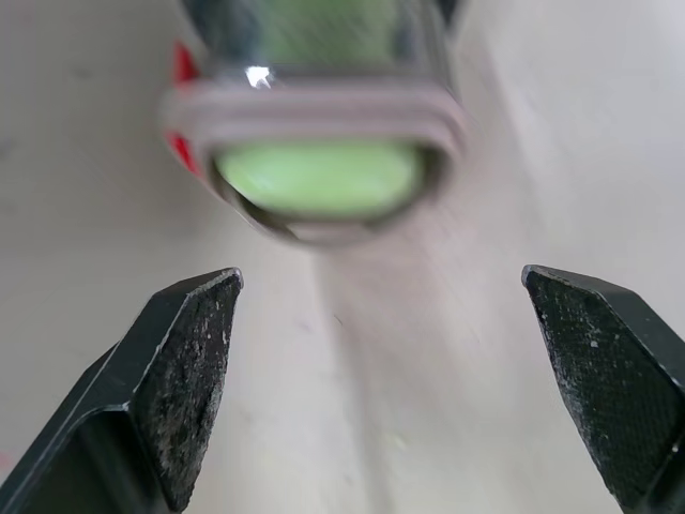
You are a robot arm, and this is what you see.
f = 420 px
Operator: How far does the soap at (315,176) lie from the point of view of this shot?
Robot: About 8.9 centimetres.
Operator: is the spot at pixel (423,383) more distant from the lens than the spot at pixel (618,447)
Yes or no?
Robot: Yes.
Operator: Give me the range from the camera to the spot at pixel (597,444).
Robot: Its depth is about 7.5 centimetres.
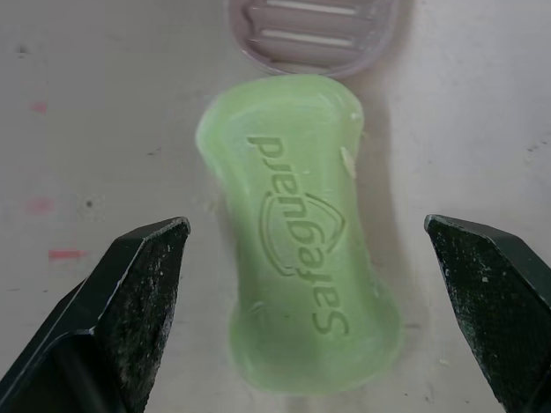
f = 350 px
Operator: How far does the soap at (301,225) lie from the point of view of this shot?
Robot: About 9.7 centimetres.
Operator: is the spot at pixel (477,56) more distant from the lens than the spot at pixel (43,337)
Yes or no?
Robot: Yes.
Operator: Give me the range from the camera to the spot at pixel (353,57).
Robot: Its depth is about 13.1 centimetres.
